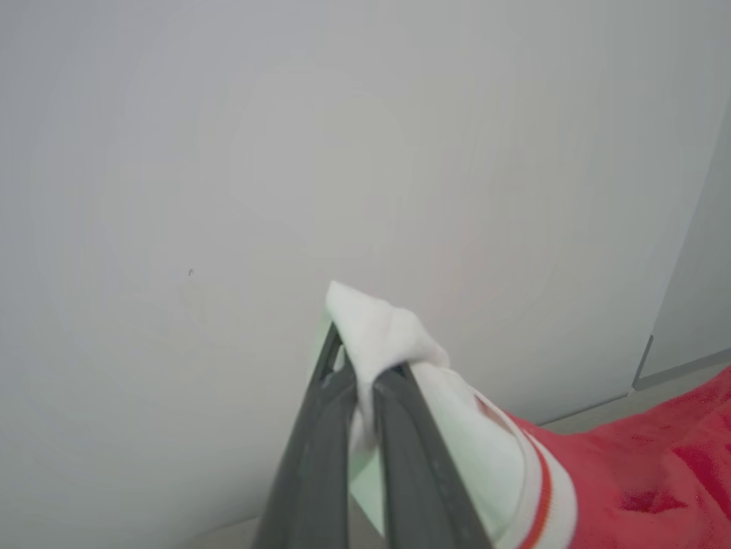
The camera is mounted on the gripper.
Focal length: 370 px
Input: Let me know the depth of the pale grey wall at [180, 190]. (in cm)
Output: 39.0 centimetres
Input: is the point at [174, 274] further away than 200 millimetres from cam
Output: Yes
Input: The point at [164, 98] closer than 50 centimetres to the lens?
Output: Yes
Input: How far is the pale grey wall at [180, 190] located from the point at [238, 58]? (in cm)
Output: 14.5 centimetres
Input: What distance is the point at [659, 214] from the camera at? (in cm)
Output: 57.9 centimetres
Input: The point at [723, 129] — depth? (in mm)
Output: 543 millimetres
